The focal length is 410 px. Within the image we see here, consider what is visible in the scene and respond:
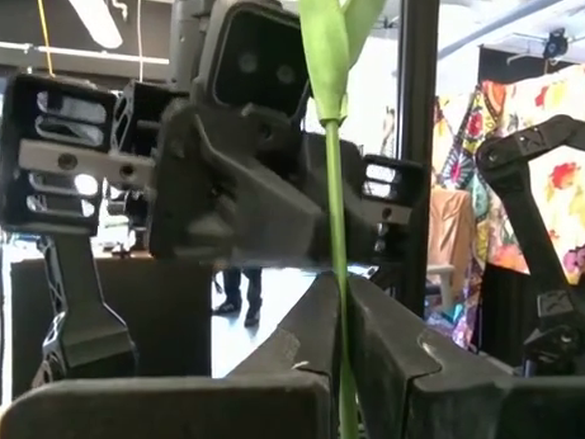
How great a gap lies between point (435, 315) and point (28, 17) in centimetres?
415.2

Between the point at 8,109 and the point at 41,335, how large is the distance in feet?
5.398

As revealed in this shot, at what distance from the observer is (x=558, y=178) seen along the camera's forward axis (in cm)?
199.3

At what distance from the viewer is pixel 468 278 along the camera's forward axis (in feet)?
8.368

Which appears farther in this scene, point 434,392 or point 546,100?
point 546,100

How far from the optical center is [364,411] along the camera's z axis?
84mm

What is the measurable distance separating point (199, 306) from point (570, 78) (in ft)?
6.809

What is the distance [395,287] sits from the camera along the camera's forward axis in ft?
1.539

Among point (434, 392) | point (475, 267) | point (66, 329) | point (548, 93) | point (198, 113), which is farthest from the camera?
point (475, 267)

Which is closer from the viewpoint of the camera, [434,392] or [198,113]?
[434,392]

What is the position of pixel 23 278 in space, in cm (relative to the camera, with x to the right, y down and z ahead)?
(-95.5, 21.0, 147.6)

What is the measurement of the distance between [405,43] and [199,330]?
4.627 ft

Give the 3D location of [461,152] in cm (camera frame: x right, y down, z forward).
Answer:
(109.7, -43.2, 263.4)

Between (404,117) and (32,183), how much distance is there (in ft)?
1.268

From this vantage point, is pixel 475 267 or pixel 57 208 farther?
pixel 475 267

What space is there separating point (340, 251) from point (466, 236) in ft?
8.690

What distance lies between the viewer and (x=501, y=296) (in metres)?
2.427

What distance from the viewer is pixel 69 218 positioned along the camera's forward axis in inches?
6.37

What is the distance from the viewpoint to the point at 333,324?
0.076 metres

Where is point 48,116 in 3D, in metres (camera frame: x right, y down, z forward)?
(-0.091, -0.039, 0.156)

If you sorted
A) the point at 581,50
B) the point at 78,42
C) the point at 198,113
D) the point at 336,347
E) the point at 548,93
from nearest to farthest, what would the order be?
the point at 336,347 → the point at 198,113 → the point at 548,93 → the point at 78,42 → the point at 581,50

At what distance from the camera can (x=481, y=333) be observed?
2597 millimetres

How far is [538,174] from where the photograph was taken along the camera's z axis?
2.104 metres
